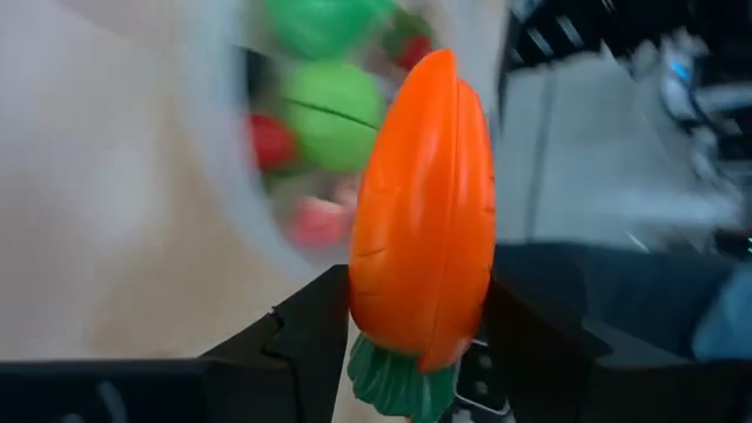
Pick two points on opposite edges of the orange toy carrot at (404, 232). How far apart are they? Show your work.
Physical span ≈ 3.4 cm
Opposite edges: (354, 225), (494, 245)
Apparent span = √((494 − 354)² + (245 − 225)²) = 141 px
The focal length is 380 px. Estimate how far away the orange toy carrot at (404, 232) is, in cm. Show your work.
Distance = focal length × physical span ÷ apparent span = 380 × 3.4 ÷ 141 = 9.2 cm
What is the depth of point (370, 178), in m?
0.094
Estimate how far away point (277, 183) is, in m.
0.210
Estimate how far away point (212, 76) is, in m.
0.188
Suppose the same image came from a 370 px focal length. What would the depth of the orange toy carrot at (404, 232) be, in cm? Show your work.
Distance = focal length × physical span ÷ apparent span = 370 × 3.4 ÷ 141 = 8.9 cm
